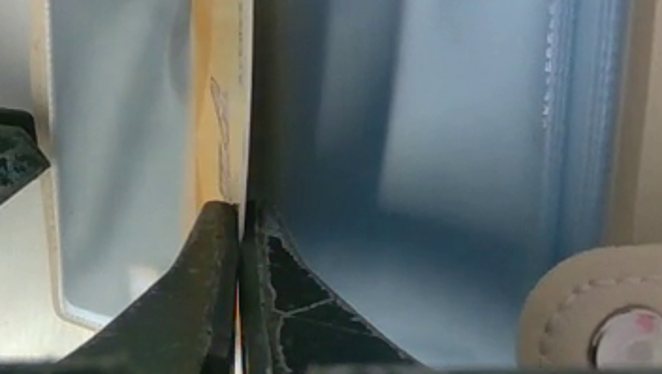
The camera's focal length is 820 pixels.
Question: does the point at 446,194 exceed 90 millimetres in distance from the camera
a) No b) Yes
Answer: b

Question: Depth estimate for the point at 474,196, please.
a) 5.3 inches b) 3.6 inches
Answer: a

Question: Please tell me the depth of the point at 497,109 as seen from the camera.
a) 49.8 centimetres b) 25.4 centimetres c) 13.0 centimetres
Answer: c

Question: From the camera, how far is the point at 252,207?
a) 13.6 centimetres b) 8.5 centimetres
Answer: a

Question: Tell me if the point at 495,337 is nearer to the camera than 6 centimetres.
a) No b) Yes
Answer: a

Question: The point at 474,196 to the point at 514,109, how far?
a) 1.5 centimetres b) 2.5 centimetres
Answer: a

